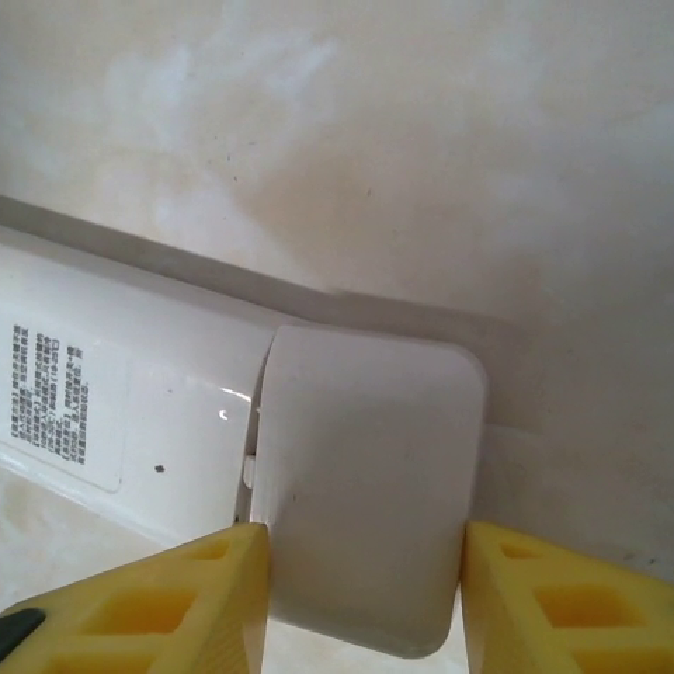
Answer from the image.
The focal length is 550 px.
[request] need width of the white cover plate near (x=369, y=450)
(in mm)
[reply] 38 mm
[request] Which of the label near (x=45, y=400) and the white cover plate near (x=369, y=450) is the camera farther from?
[reply] The label
[request] How far is the remote near (x=122, y=365) from the white cover plate near (x=369, y=450)? (in mm)
[reply] 51 mm
